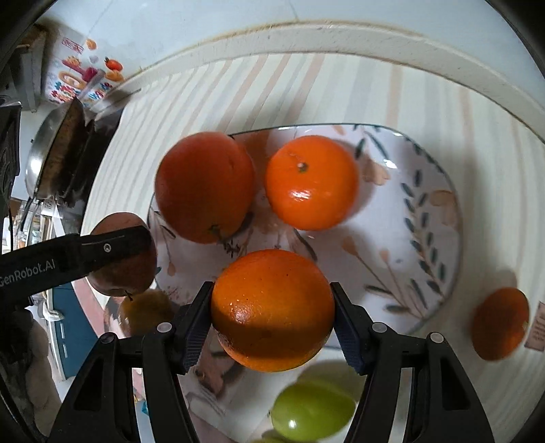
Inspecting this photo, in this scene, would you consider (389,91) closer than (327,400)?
No

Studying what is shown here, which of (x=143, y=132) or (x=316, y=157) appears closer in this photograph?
(x=316, y=157)

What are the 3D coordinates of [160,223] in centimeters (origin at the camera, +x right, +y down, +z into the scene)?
(-11.6, -0.9, 20.0)

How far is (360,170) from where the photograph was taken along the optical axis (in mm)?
144

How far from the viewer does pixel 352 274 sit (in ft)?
0.452

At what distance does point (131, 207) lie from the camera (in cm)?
26.2

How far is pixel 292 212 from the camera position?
122mm

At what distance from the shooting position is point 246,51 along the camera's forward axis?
8.64 inches

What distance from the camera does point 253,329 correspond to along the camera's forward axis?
0.081 metres

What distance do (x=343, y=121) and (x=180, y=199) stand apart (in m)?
0.152

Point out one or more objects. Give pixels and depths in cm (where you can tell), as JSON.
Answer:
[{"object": "loose mandarin", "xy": [500, 322]}, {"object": "orange", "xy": [272, 308], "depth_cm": 8.2}, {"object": "green fruit", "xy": [311, 411], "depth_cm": 9.7}, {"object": "wok", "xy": [50, 153]}, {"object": "smaller mandarin", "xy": [311, 182], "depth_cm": 11.1}]

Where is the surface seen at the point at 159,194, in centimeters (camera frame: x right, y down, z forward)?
(-7.4, -2.5, 12.5)

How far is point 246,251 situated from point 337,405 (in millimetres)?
137

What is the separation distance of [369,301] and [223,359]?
0.466 feet

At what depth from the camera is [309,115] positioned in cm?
17.8

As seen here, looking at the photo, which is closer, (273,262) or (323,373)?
(273,262)

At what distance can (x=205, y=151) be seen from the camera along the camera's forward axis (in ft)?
0.390

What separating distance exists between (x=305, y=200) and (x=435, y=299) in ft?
0.345
